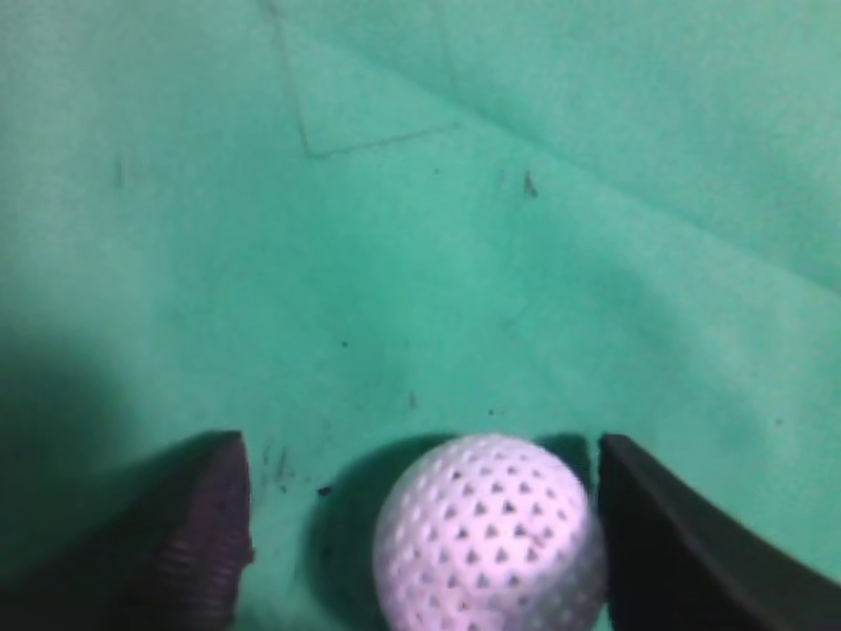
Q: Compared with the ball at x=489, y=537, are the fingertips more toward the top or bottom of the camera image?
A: Top.
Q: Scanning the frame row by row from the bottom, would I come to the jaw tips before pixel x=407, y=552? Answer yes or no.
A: No.
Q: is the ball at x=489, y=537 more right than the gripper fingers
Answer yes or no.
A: Yes.
